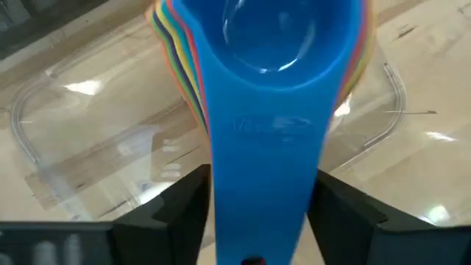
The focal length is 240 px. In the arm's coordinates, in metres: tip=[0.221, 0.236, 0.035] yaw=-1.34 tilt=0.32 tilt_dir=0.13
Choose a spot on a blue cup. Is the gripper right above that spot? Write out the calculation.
Blue cup: pixel (272, 44)
Spot straight below the gripper: (259, 176)
Gap right in the image ≈ 0.000 m
Gap up in the image ≈ 0.049 m
Image right, in the arm's axes = (cos(yaw), sin(yaw)) = (cos(-1.34), sin(-1.34)) = (0.229, -0.973)
Image up, in the arm's axes = (-sin(yaw), cos(yaw)) = (0.973, 0.229)
Move = gap right × image right + gap up × image up = 0.000 × (0.229, -0.973) + 0.049 × (0.973, 0.229) = (0.048, 0.011) m
Goal = tip + move = (0.221, 0.236) + (0.048, 0.011) = (0.269, 0.247) m
Length of the move = √(0.048² + 0.011²) = 0.049 m
Lined up (within 0.02 m)? 0.049 ≥ 0.02, so no
